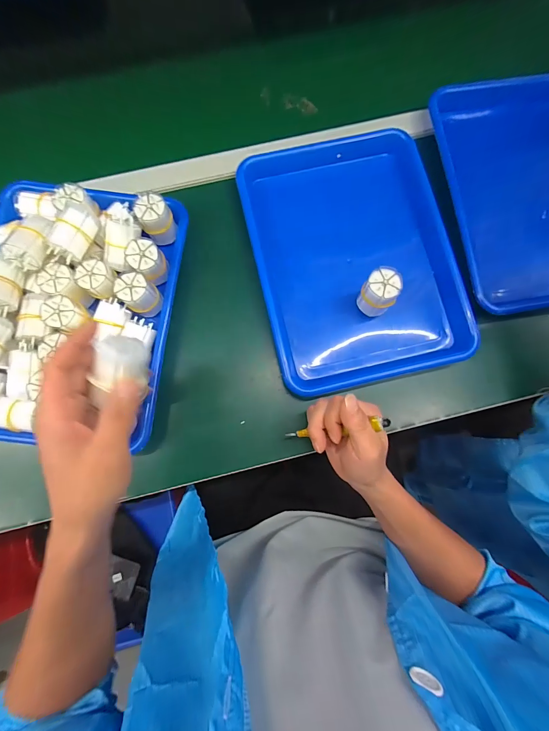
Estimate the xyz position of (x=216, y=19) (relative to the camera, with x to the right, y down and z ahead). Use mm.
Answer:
(-104, -627, 579)

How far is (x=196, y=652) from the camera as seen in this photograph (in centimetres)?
27.9

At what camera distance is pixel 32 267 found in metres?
0.362

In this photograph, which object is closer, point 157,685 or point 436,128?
point 157,685

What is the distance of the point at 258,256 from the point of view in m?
0.410

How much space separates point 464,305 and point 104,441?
0.422 metres

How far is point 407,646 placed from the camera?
0.797 ft

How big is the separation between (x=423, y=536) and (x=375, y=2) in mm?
880

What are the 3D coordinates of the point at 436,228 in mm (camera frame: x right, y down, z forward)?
(213, -180, 420)

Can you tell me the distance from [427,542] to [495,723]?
0.180 m

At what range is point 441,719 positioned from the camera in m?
0.185

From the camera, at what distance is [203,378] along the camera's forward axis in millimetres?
447

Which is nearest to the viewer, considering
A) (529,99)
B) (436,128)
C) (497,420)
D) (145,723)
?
(145,723)

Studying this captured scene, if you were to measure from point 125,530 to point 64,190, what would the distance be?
0.630m

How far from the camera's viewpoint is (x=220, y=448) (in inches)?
17.89

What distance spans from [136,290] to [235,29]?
593mm

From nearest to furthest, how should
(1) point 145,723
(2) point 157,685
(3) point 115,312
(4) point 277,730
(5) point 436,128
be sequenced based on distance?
(4) point 277,730
(1) point 145,723
(2) point 157,685
(3) point 115,312
(5) point 436,128

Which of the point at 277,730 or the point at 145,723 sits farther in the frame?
the point at 145,723

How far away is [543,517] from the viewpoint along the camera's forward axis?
377 mm

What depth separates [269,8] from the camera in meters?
0.590

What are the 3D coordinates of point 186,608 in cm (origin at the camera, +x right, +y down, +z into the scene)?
(-9.2, 25.6, 33.7)

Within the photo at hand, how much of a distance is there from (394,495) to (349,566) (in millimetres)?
116

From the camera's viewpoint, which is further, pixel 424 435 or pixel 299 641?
pixel 424 435
